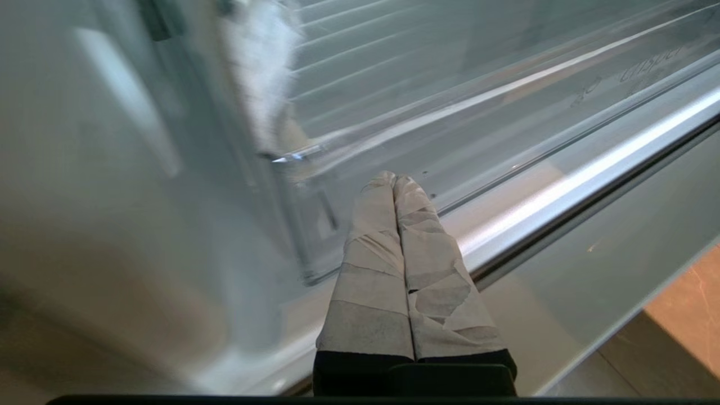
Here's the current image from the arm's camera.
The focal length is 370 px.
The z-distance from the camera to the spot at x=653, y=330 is 99.2 centimeters.
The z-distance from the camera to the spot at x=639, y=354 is 95.5 centimeters.
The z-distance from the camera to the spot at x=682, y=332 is 98.7 centimeters.
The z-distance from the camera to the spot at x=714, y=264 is 110.6 centimeters.
